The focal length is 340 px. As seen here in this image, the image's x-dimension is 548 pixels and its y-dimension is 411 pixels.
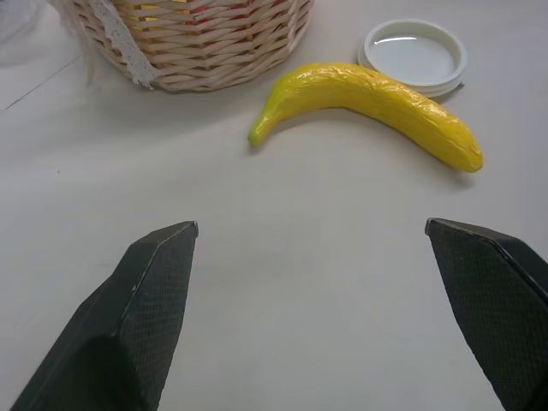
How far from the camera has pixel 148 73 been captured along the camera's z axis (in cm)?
24.4

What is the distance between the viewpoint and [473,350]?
7.9cm

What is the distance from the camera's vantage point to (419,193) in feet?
0.72

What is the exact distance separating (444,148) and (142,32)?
0.21 meters

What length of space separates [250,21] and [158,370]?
21.7cm

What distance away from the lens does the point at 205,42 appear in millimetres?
221

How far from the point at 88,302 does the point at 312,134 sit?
211 mm

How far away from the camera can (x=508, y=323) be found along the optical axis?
0.221 ft

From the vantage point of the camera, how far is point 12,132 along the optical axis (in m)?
0.26

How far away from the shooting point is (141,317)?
63 millimetres

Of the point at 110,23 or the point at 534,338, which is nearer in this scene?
the point at 534,338

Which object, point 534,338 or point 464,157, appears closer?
point 534,338

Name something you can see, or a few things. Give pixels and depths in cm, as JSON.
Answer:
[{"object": "banana", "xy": [369, 97], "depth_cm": 22.9}]

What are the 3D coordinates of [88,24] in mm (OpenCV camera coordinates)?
(-132, -135, 243)

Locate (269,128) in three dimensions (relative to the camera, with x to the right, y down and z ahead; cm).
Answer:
(-0.1, -5.7, 23.7)

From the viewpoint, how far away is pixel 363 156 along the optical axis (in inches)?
9.32

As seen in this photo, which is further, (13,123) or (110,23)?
(13,123)

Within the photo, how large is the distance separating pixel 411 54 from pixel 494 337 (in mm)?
273
